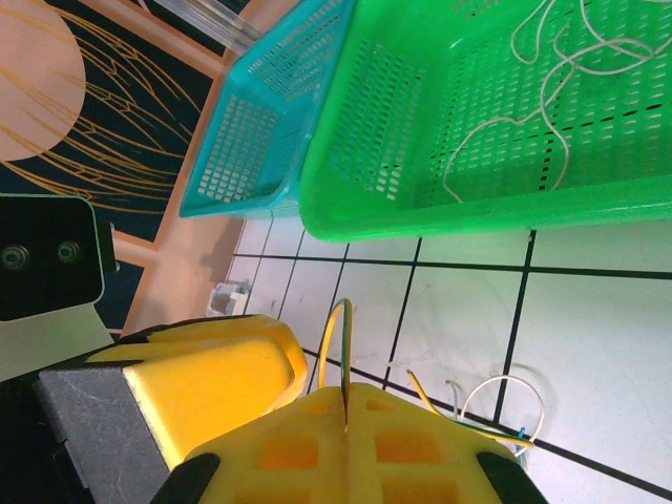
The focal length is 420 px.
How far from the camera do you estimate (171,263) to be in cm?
69.9

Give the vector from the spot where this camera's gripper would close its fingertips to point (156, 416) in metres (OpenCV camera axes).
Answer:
(-0.045, 0.004, 0.006)

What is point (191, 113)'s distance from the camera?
712mm

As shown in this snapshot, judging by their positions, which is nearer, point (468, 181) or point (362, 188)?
point (468, 181)

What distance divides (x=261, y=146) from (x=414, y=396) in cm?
49.7

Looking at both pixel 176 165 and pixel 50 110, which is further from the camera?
pixel 176 165

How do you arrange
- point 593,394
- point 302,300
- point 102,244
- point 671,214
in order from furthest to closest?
point 302,300
point 593,394
point 102,244
point 671,214

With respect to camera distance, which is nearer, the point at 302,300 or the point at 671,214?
the point at 671,214

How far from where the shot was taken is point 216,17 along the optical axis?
2.323ft

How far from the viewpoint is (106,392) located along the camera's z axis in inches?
4.07

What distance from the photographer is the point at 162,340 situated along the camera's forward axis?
139 mm

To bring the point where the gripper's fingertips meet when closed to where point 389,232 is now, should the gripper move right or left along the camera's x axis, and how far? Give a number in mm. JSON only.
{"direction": "right", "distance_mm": 28}

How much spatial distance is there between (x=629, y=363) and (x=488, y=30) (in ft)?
0.952

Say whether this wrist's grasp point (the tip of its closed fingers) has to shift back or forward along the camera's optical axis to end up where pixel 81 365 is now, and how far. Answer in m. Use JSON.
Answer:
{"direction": "forward", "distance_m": 0.017}

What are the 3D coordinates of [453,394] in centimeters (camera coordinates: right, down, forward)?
(8.0, 9.4, 28.1)

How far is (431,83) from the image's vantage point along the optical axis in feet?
1.259

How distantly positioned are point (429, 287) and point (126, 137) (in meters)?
0.566

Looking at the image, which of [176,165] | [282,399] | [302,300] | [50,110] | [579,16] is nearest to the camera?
[282,399]

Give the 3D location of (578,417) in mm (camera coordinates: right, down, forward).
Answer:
(129, 85, 218)

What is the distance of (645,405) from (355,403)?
7.51 inches

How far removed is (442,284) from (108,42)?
25.39 inches

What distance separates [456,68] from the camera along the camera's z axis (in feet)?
1.233

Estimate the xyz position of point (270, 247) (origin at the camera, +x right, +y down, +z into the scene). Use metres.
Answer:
(-0.091, -0.013, 0.578)

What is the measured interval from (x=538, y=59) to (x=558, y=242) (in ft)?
0.478

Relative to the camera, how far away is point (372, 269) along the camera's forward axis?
0.390 metres

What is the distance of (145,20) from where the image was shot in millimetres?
666

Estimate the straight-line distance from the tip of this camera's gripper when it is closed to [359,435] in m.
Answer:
0.025
